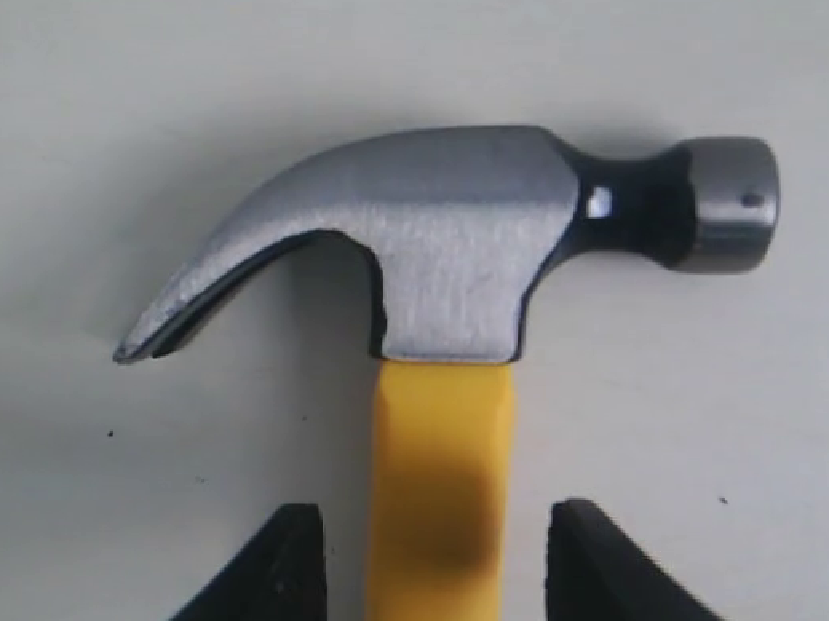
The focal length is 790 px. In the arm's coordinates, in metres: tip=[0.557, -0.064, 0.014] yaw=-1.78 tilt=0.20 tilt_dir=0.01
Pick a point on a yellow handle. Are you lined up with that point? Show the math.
Yellow handle: pixel (440, 532)
Where the gripper would land: (439, 547)
Offset right in the picture ≈ 0.001 m
Offset up in the picture ≈ 0.002 m
Picture right, in the arm's axes = (cos(yaw), sin(yaw)) = (cos(-1.78), sin(-1.78)) = (-0.208, -0.978)
Picture up, in the arm's axes = (-sin(yaw), cos(yaw)) = (0.978, -0.208)
Move = offset right × picture right + offset up × picture up = 0.001 × (-0.208, -0.978) + 0.002 × (0.978, -0.208) = (0.002, -0.001) m
New position = tip + move = (0.557, -0.064) + (0.002, -0.001) = (0.559, -0.065) m
Distance to move = √(0.002² + (-0.001)²) = 0.002 m
Lined up (within 0.02 m)? 0.002 < 0.02, so yes
